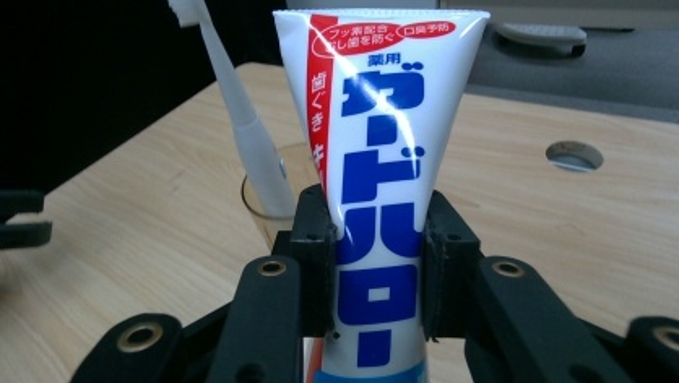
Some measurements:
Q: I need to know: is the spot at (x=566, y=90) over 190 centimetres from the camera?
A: no
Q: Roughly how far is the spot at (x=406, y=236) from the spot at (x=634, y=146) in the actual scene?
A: 38.8 centimetres
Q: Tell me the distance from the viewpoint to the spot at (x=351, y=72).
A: 8.2 centimetres
